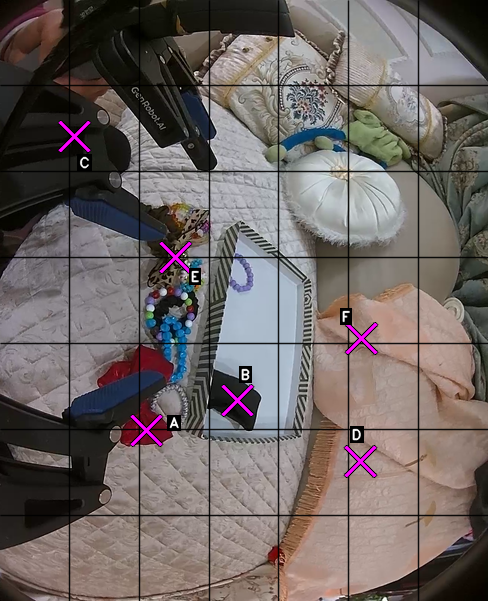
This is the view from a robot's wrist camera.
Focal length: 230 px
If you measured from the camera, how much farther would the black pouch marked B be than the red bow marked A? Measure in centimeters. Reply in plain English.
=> Looks like 7.0 cm.
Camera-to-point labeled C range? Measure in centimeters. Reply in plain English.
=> The camera is 5.4 cm from the point labeled C.
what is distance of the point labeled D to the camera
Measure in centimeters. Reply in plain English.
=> Looks like 31.5 cm.
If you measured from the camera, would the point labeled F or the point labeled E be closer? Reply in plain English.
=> The point labeled E is in front.
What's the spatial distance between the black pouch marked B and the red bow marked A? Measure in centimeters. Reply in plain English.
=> Roughly 12.1 cm in a straight line.
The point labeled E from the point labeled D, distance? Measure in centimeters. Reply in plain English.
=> Close to 50.0 cm.
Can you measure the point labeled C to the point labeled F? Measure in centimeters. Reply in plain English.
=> Around 55.2 cm.
